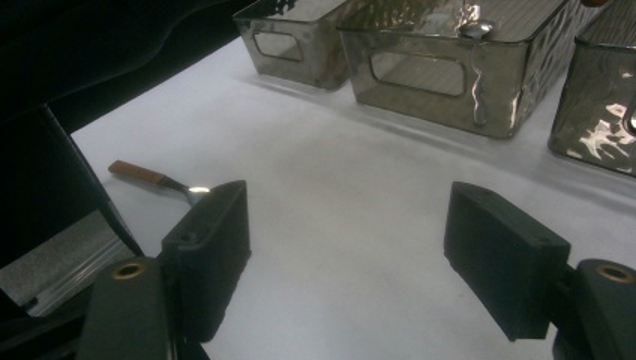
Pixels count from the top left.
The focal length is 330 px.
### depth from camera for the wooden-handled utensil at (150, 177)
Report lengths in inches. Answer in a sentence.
Measured from the camera, the wooden-handled utensil at (150, 177) is 12.8 in away.

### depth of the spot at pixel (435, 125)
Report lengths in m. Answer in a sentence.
In camera coordinates, the spot at pixel (435, 125) has a depth of 0.273 m.

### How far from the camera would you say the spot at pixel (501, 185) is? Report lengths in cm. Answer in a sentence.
From the viewpoint of this photo, the spot at pixel (501, 185) is 21.5 cm away.

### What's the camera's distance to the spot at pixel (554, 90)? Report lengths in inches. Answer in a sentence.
From the lens, the spot at pixel (554, 90) is about 10.3 in away.

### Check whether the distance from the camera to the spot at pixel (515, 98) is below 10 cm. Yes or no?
no

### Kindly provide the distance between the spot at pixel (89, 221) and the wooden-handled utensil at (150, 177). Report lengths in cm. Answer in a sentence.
Taking depth into account, the spot at pixel (89, 221) and the wooden-handled utensil at (150, 177) are 127.9 cm apart.

